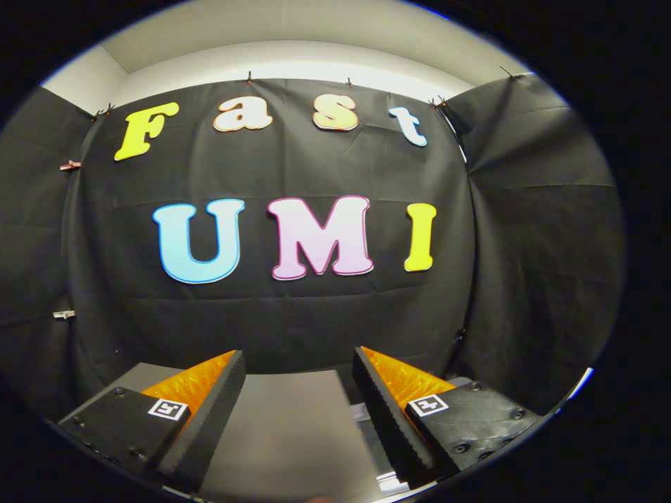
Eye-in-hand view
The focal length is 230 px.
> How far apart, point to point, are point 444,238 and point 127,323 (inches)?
55 inches.
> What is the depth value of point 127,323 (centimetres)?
56 centimetres.
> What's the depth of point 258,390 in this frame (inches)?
11 inches.
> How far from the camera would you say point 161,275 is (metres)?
0.62 metres.
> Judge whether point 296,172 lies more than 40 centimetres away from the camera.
Yes.
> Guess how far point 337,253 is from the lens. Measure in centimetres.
82 centimetres.
